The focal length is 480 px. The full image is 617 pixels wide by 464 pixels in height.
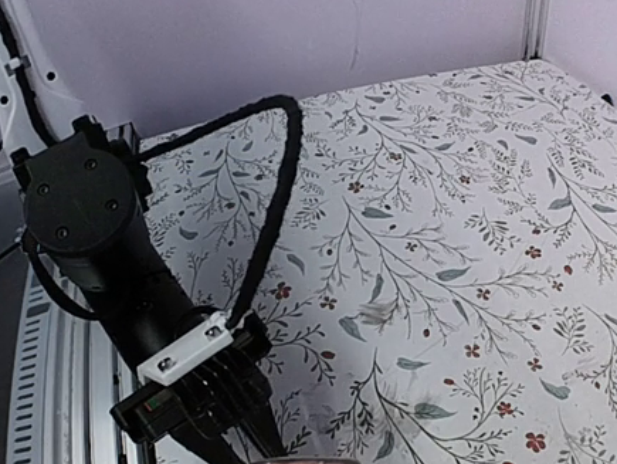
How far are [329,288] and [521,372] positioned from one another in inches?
7.27

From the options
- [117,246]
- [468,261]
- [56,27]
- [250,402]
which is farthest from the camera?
[56,27]

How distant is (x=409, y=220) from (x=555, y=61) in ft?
1.780

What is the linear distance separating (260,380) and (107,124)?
2.138ft

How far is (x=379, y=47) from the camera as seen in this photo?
75.6 centimetres

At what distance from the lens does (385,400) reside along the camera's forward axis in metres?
0.351

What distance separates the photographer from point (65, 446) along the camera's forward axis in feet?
1.102

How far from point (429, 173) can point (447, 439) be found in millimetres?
316

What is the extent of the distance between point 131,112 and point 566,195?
2.067 feet

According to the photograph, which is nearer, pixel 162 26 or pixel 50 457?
pixel 50 457

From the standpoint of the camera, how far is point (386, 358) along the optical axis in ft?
1.241

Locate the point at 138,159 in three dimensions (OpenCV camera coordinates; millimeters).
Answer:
(-121, -52, 328)

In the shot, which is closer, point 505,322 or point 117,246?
point 117,246

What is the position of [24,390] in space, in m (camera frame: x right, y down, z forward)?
(-0.263, 0.145, 0.377)

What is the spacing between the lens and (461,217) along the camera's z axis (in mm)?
488

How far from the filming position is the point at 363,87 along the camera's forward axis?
2.368 feet

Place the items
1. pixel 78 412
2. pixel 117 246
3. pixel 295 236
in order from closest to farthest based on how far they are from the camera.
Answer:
1. pixel 117 246
2. pixel 78 412
3. pixel 295 236

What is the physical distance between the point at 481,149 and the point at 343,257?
24.9 cm

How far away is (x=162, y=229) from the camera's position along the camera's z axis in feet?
1.718

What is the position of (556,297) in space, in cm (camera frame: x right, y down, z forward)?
(22.8, 5.8, 40.1)

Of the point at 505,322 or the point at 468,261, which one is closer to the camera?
the point at 505,322

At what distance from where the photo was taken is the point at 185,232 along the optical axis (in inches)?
20.35

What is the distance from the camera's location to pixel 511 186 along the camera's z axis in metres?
0.518
